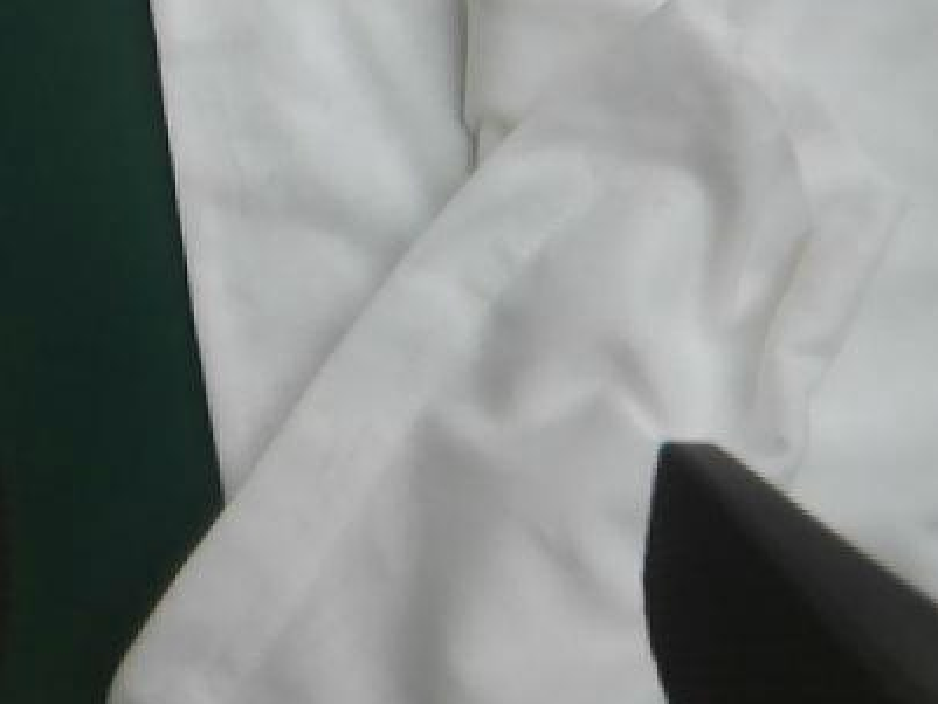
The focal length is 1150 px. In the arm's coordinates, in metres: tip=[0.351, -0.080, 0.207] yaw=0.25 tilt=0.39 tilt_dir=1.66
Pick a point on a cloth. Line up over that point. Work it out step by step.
Cloth: at (780, 19)
Where the gripper would land: (294, 382)
Offset right in the picture: about 0.106 m
Offset up in the picture: about 0.075 m
Picture right, in the arm's axes = (cos(yaw), sin(yaw)) = (cos(0.25), sin(0.25)) = (0.969, 0.247)
Picture up, in the arm's axes = (-sin(yaw), cos(yaw)) = (-0.247, 0.969)
Move = offset right * picture right + offset up * picture up = 0.106 * (0.969, 0.247) + 0.075 * (-0.247, 0.969) = (0.084, 0.099) m
New position = tip + move = (0.351, -0.080) + (0.084, 0.099) = (0.435, 0.019) m
Distance to move = sqrt(0.084^2 + 0.099^2) = 0.130 m
Already lined up (within 0.02 m)? 0.130 >= 0.02, so no
